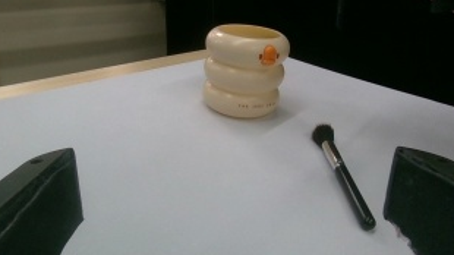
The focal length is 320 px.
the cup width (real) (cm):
9.6
